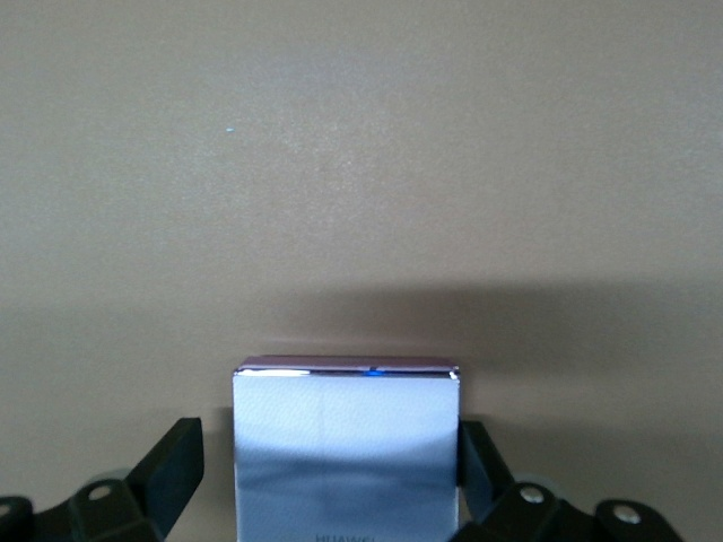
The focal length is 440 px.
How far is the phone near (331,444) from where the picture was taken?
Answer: 13.7 cm
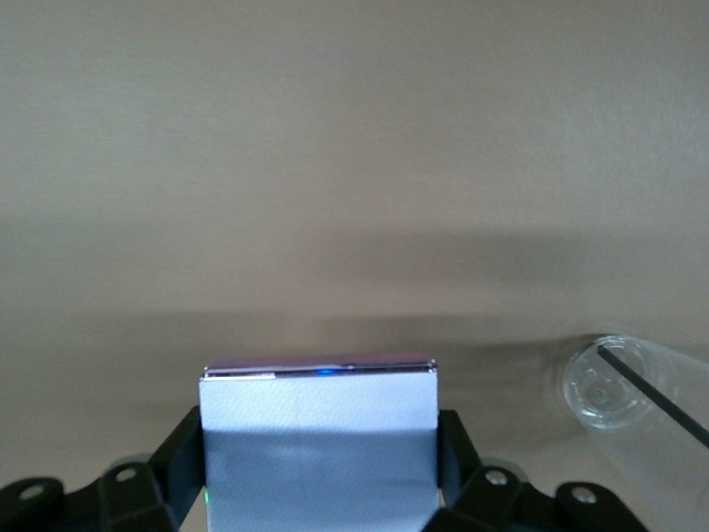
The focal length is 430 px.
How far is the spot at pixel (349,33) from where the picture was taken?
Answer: 22.7 cm
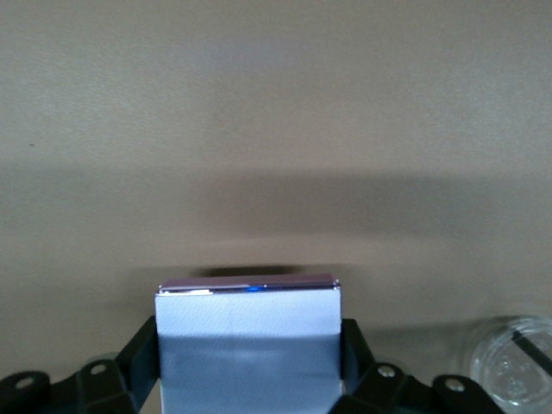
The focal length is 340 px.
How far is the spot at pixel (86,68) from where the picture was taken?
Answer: 14.9 cm
